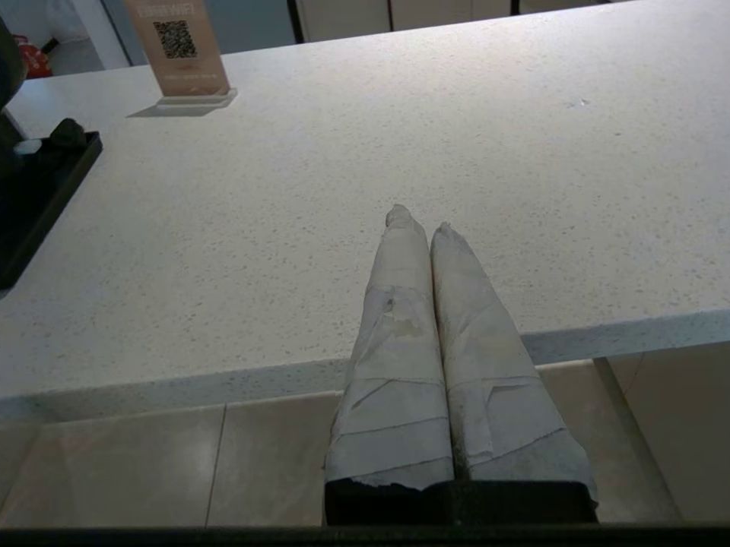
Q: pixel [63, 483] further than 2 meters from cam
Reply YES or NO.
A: NO
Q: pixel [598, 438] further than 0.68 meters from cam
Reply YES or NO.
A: YES
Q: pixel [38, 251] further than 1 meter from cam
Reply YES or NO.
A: NO
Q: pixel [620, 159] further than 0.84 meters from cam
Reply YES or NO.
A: NO
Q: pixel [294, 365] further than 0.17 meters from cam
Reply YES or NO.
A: YES
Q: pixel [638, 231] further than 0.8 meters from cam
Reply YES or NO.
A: NO
